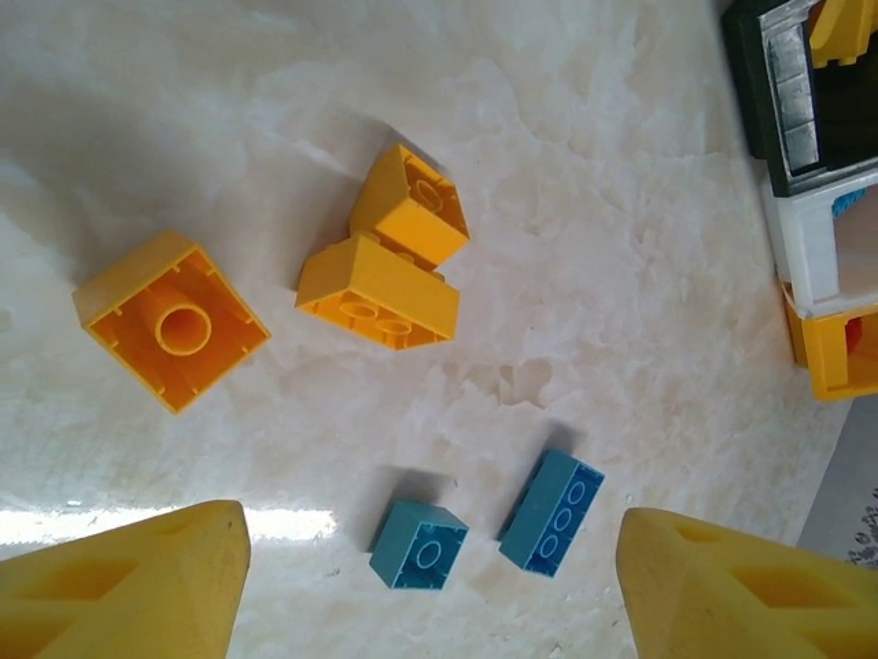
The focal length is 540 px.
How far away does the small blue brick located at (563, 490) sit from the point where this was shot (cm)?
28.1 cm

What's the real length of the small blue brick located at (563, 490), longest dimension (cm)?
6.2 cm

